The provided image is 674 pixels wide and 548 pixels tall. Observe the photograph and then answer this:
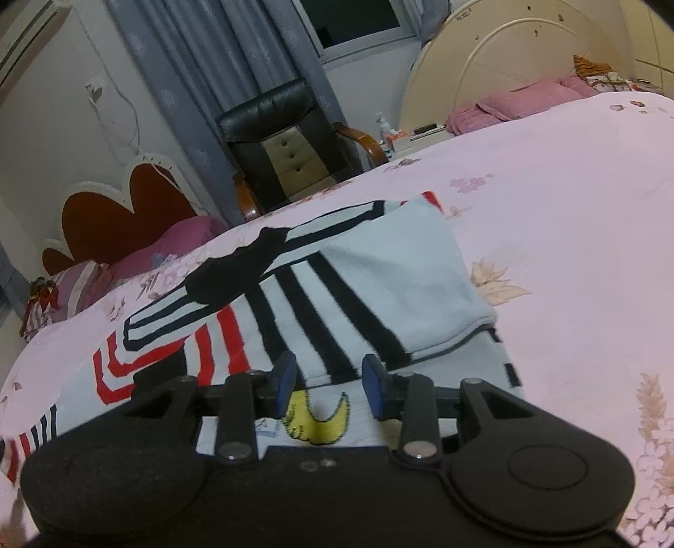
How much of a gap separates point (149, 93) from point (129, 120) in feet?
0.627

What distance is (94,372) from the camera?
1.158 feet

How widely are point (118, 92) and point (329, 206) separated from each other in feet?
5.386

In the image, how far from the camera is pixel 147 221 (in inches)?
61.27

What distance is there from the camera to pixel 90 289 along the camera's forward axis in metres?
1.310

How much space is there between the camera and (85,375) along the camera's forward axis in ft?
1.178

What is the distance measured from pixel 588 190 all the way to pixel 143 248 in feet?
6.468

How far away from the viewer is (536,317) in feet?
0.617

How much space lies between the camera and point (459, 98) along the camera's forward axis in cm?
134.4

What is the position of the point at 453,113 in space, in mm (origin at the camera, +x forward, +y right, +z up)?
(1389, 650, 921)

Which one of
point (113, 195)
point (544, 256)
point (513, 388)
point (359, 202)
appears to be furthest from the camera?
point (113, 195)

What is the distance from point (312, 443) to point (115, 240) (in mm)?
1944

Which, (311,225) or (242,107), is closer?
(311,225)

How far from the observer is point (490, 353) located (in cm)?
18.3

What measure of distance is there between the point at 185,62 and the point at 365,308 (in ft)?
4.904

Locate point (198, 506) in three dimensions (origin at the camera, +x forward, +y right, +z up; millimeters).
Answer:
(41, -23, -38)

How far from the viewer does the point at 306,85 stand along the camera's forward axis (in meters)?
1.164

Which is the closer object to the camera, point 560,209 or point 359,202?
point 560,209

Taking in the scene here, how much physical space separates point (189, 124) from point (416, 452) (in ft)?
5.282

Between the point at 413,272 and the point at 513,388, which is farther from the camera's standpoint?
the point at 413,272

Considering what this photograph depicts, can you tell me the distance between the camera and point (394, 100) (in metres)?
1.413

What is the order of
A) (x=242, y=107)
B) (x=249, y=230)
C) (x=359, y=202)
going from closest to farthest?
(x=359, y=202) < (x=249, y=230) < (x=242, y=107)

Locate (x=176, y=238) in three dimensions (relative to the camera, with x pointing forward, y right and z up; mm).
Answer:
(1466, -792, 248)
